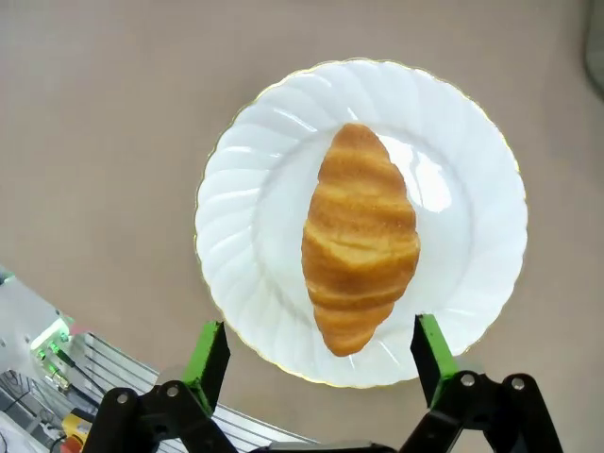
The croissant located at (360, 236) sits 17.7 cm from the camera.
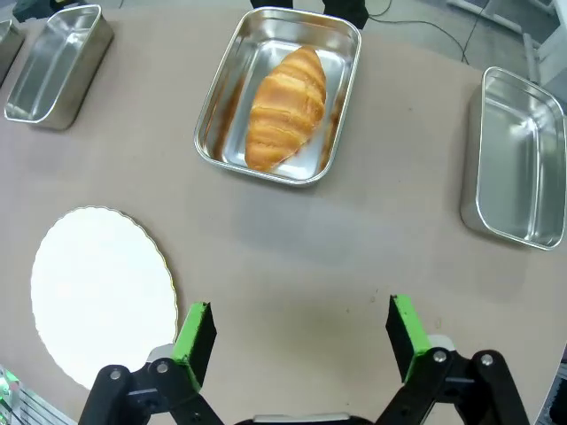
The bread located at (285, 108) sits 28.7 cm from the camera.
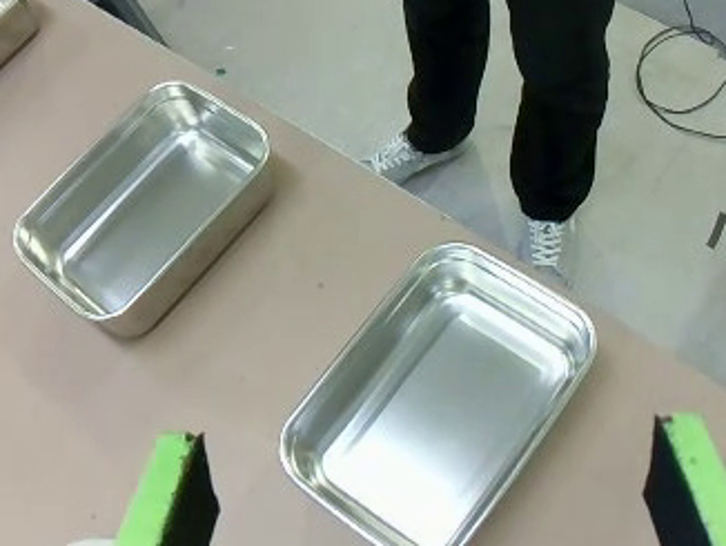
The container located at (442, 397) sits 52.6 cm from the camera.
